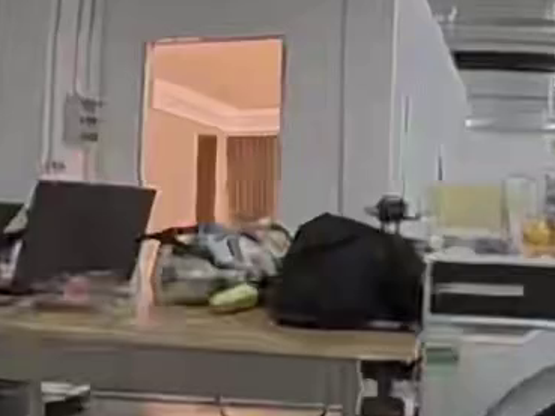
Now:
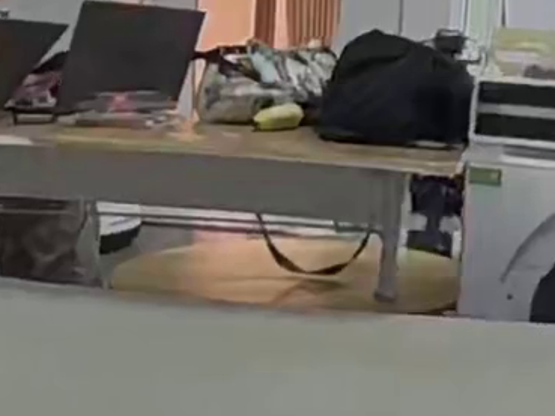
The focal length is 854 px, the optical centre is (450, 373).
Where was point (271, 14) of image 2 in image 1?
[212, 172]
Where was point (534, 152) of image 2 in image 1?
[489, 329]
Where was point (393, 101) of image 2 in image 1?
[347, 286]
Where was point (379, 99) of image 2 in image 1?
[334, 284]
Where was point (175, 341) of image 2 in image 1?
out of view
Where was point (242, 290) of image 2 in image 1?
out of view
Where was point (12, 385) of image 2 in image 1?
out of view
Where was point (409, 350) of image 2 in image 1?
out of view
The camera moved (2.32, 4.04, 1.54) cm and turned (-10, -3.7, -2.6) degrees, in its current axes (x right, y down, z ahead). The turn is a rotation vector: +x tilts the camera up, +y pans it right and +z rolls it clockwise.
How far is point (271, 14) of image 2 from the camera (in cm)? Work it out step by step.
Same point in image 1: (212, 172)
Lens distortion: too large to triangulate
Depth: about 631.5 cm
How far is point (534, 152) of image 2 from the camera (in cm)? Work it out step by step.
Same point in image 1: (489, 329)
Lens distortion: too large to triangulate
Depth: about 124.6 cm
